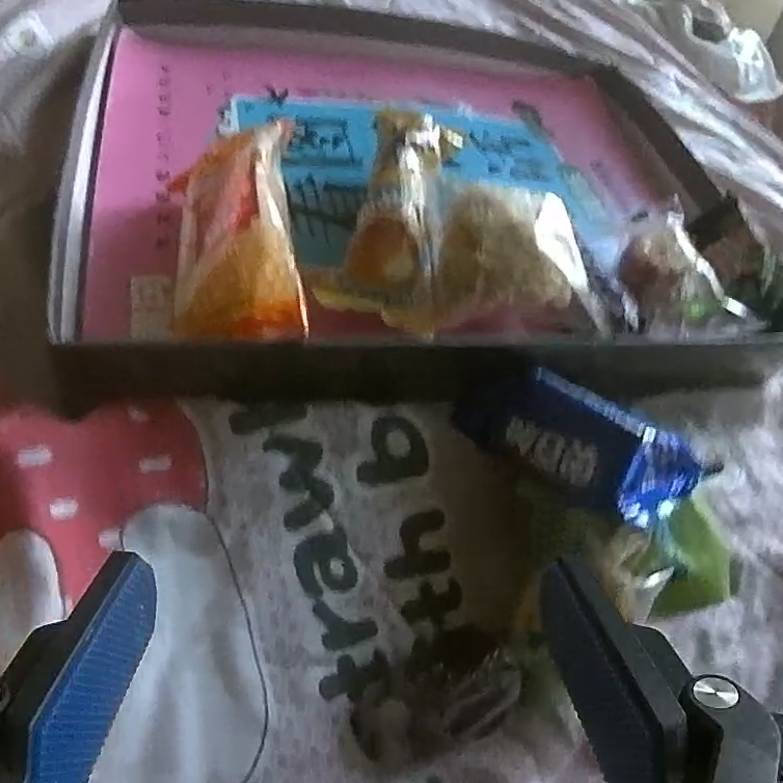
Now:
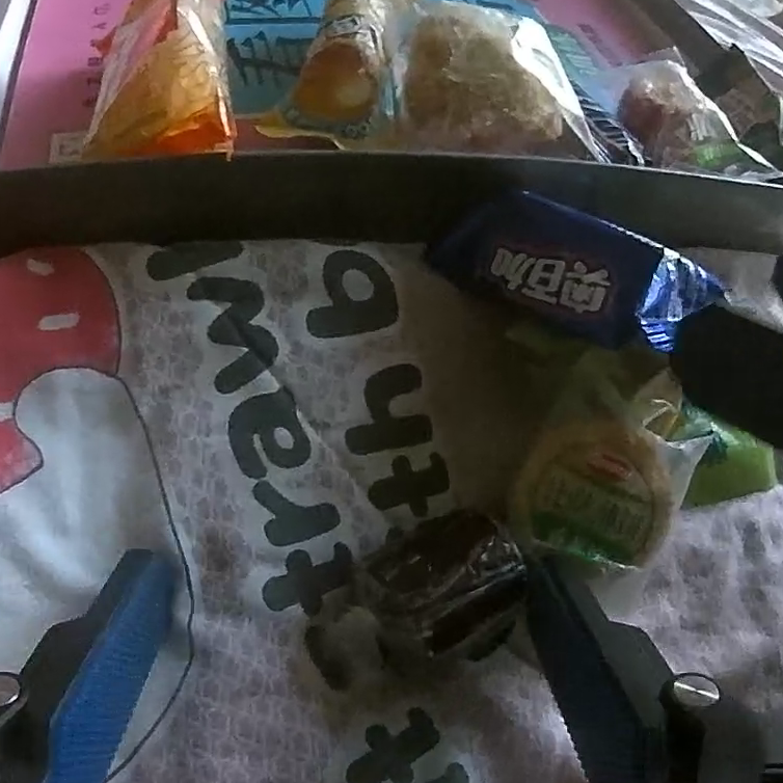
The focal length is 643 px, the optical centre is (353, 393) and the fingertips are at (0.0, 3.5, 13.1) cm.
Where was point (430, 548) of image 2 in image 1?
[450, 659]
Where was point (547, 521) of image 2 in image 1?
[538, 638]
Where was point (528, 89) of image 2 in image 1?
[544, 269]
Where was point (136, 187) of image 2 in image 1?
[220, 356]
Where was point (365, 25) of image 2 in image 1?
[409, 197]
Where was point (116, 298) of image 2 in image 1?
[203, 448]
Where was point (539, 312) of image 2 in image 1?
[542, 475]
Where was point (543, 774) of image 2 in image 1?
out of view
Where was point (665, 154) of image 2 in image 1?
[656, 311]
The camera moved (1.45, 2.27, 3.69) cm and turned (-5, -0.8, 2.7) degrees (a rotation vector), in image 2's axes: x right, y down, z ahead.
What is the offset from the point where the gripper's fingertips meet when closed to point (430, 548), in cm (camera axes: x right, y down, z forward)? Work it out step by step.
In image 1: (450, 659)
Lens distortion: too large to triangulate
Depth: about 12.0 cm
Right of the camera = (x - centre x) * depth / focal length = (430 - 353) * 12.0 / 643 = 1.4 cm
Down from the camera = (y - centre y) * depth / focal length = (548 - 393) * 12.0 / 643 = 2.9 cm
Offset = (right, down, depth) - fingertips = (1.4, 2.9, 12.0) - (0.0, 3.5, 13.1) = (1.4, -0.6, -1.1) cm
Would the fingertips close on that exact spot? yes
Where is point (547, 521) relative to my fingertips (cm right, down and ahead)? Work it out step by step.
In image 1: (538, 638)
Lens distortion: too large to triangulate
Depth: about 12.5 cm
Right of the camera: about 4.0 cm
Down from the camera: about 2.6 cm
Offset = (right, down, depth) - fingertips = (4.0, 2.6, 12.5) - (0.0, 3.5, 13.1) = (4.0, -0.9, -0.6) cm
Would the fingertips close on that exact spot? maybe
